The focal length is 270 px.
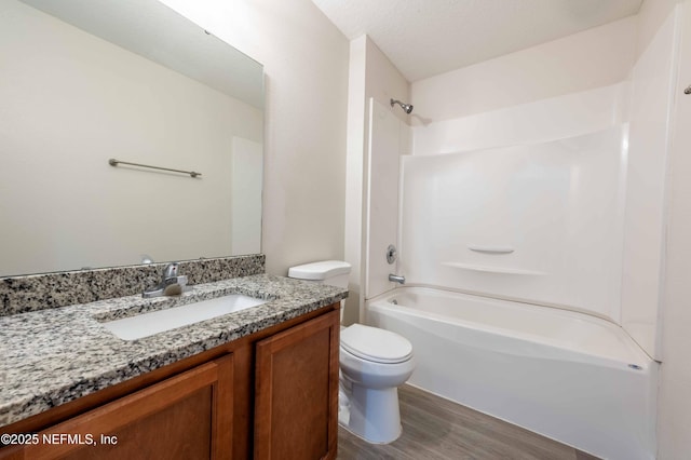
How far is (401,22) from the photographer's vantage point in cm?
182

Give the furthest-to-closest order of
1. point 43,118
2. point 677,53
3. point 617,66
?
point 617,66 → point 677,53 → point 43,118

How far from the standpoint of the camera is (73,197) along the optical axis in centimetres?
86

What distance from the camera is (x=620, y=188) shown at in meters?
1.72

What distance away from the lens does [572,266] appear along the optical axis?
1.88m

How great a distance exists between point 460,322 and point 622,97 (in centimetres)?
180

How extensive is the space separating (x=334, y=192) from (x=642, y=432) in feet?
6.48

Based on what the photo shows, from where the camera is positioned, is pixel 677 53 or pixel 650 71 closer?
pixel 677 53

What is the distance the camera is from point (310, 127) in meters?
1.71

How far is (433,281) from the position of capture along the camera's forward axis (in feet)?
7.95

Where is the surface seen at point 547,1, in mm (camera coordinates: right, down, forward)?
(1219, -1374, 1632)

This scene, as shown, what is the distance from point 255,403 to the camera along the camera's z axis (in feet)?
2.52

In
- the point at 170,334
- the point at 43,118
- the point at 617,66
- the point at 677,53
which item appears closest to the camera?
the point at 170,334

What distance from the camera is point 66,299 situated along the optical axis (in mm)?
819

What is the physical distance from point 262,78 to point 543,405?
7.38ft

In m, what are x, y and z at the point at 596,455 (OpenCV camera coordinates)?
(1.20, 1.08, 1.30)

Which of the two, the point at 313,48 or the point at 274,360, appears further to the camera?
the point at 313,48

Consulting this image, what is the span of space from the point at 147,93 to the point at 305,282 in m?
0.96

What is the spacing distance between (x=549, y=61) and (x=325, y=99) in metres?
1.70

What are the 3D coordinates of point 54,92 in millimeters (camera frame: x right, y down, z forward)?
(-868, -411, 809)

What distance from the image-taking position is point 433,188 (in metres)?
2.44

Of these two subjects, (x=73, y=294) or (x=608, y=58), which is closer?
(x=73, y=294)

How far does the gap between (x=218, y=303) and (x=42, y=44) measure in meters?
0.96
